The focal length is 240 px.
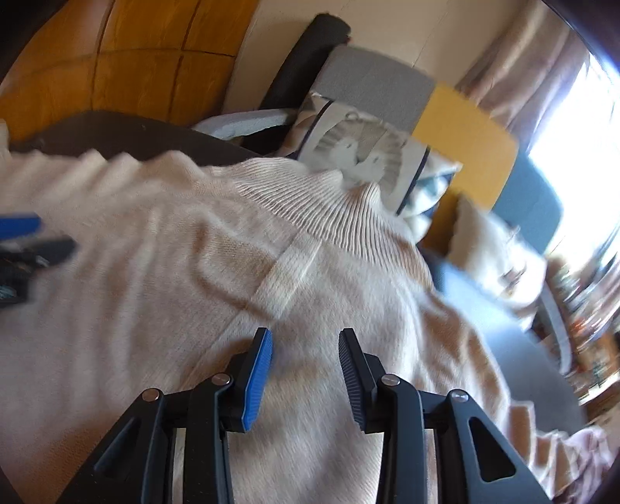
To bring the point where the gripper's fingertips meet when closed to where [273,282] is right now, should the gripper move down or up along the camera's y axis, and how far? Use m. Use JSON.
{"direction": "up", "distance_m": 0.029}

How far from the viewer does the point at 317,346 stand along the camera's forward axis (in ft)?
0.407

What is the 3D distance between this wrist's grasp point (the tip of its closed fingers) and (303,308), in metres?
0.017

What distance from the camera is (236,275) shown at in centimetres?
13.9

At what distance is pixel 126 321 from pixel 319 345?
0.345 ft

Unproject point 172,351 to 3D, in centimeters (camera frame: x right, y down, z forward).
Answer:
(-6.4, 3.9, 9.7)

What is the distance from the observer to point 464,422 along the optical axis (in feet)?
0.166

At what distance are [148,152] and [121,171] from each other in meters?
0.070

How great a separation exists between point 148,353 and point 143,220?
0.100m

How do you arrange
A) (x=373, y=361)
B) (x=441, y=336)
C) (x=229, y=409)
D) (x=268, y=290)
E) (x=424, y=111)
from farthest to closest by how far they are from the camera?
(x=424, y=111)
(x=441, y=336)
(x=268, y=290)
(x=373, y=361)
(x=229, y=409)

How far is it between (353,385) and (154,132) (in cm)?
39.0

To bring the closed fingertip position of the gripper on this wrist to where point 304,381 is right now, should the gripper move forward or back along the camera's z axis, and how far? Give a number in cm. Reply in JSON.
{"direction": "back", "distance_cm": 2.1}

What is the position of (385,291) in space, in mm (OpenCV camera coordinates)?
(60, 16, 171)

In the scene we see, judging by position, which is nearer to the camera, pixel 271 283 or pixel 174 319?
pixel 174 319

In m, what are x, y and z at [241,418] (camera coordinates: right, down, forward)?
(-0.020, 0.046, 0.062)

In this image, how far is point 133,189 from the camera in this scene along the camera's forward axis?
0.157 m

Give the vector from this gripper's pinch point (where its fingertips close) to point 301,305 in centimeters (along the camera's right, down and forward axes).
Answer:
(-0.3, -1.6, 1.0)

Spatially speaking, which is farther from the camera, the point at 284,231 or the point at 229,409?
the point at 284,231

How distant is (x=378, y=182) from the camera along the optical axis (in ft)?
1.958

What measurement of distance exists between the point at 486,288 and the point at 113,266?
80.7cm

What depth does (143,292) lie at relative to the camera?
4.34 inches

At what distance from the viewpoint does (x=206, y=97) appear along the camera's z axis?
0.843m

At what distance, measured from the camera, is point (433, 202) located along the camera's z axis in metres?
0.612

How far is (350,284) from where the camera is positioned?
0.537 feet

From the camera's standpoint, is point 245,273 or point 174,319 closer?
point 174,319

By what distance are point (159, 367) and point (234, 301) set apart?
0.055m

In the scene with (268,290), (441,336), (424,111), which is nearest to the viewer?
(268,290)
